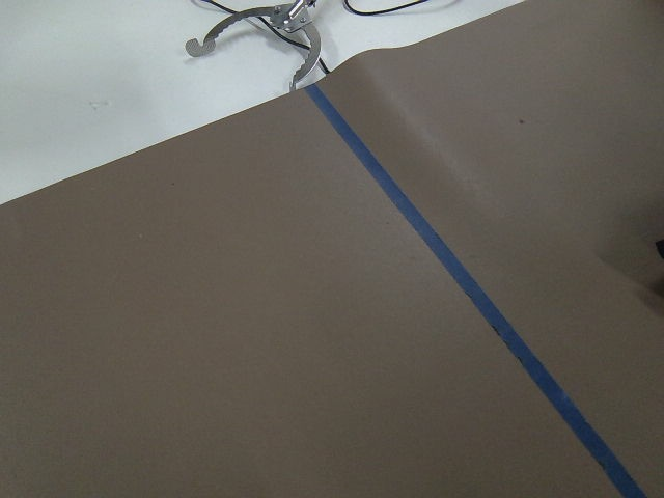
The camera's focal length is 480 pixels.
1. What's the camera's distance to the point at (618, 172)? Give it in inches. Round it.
13 inches.
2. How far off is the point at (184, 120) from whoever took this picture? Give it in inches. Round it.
20 inches.
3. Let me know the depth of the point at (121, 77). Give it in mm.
552 millimetres.
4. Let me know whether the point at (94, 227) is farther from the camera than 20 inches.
No.
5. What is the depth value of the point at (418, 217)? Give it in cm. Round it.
32 centimetres.
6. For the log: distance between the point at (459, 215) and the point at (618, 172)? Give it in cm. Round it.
12 centimetres.
